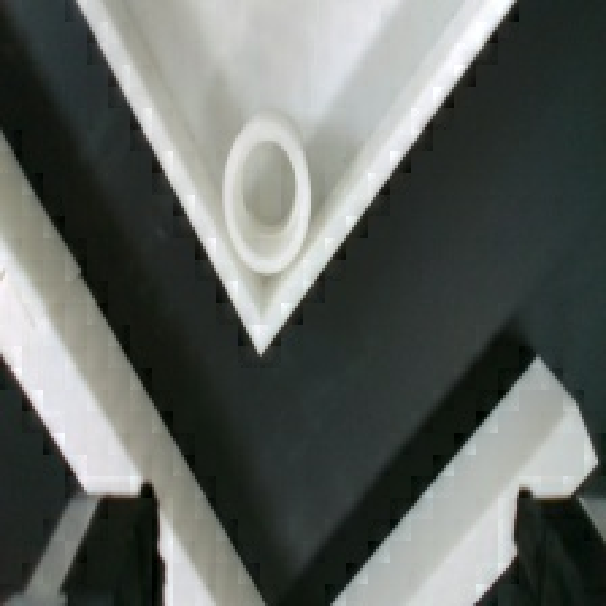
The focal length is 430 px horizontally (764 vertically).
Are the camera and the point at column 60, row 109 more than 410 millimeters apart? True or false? false
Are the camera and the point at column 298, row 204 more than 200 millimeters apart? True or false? false
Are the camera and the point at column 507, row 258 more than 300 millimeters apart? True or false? false
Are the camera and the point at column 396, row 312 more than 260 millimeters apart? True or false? false
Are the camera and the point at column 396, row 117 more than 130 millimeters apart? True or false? true
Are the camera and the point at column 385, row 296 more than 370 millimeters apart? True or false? false
